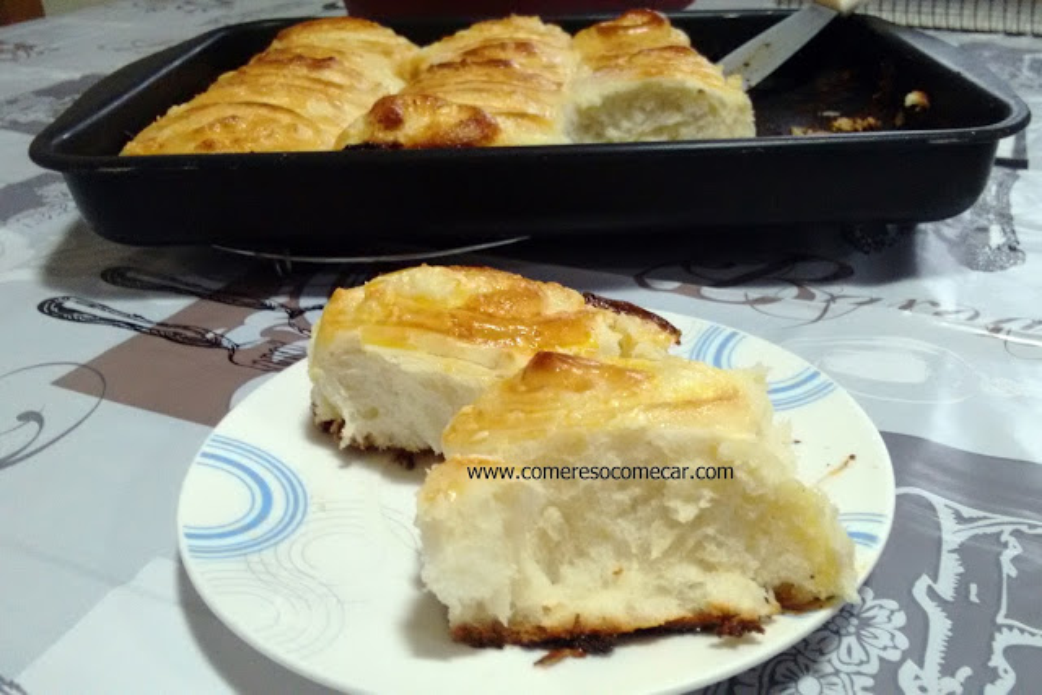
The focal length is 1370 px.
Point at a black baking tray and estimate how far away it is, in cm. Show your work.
Location: (551, 173)
Edges: (46, 165), (1023, 124)
Apparent size = √((1023 - 46)² + (165 - 124)²) = 978 px
Physical size ≈ 35.9 cm
Depth = focal length · physical size / apparent size = 1370 · 35.9 / 978 = 50.3 cm
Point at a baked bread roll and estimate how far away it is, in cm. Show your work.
Location: (626, 516)
Edges: (417, 507), (834, 510)
Apparent size = √((834 - 417)² + (510 - 507)²) = 417 px
Physical size ≈ 10.3 cm
Depth = focal length · physical size / apparent size = 1370 · 10.3 / 417 = 33.8 cm
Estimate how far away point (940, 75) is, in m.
0.590
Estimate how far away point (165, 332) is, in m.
0.500
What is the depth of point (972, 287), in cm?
51.2
